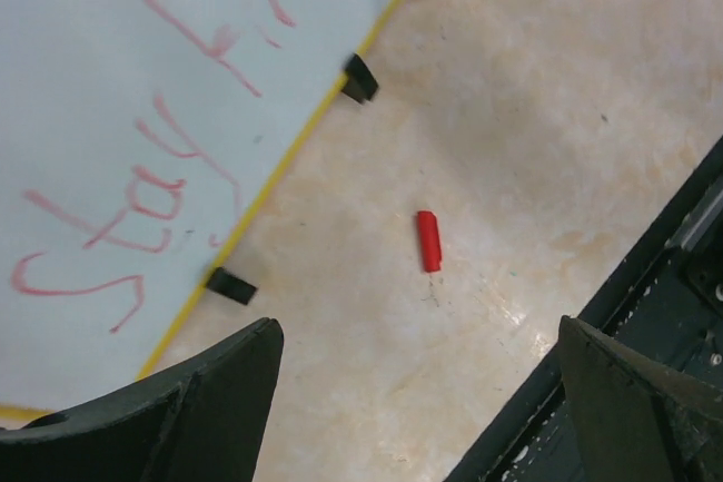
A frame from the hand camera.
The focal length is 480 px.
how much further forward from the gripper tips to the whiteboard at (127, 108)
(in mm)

approx. 106 mm

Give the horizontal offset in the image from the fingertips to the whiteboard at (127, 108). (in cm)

12.8 cm left

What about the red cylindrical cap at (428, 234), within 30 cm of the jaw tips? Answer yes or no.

yes

